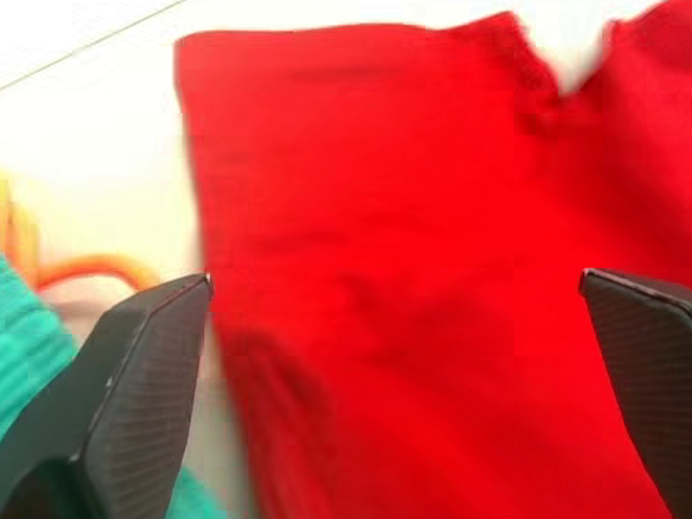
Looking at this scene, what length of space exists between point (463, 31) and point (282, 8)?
0.222 feet

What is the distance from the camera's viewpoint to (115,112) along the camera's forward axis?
0.569 ft

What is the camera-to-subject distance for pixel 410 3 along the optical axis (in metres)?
0.203

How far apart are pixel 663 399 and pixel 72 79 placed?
19.0 centimetres

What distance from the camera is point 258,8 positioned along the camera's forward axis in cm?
20.0

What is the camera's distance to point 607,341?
3.66 inches

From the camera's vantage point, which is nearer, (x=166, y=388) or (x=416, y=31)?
(x=166, y=388)

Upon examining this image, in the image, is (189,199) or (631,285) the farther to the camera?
(189,199)

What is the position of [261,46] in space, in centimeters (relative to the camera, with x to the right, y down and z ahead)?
(-2.9, -7.4, 18.6)

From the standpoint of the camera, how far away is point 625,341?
0.086 meters

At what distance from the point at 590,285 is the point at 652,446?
0.029 metres

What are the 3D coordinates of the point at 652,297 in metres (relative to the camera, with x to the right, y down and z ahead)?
(0.044, 0.005, 0.078)

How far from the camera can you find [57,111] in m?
0.172

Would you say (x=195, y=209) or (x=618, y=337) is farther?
(x=195, y=209)

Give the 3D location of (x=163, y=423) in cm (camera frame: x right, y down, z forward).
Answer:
(-2.5, 2.2, 7.4)

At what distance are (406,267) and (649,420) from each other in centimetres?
7.1

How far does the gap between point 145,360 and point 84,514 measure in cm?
1.8

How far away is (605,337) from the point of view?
0.306 ft

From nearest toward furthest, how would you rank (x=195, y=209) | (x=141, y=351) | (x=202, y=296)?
(x=141, y=351) < (x=202, y=296) < (x=195, y=209)

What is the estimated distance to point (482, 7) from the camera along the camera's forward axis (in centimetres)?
20.4

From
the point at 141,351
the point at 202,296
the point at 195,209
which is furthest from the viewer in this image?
the point at 195,209

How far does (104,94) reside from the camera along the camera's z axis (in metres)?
0.178

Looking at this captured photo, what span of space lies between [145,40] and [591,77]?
0.522ft
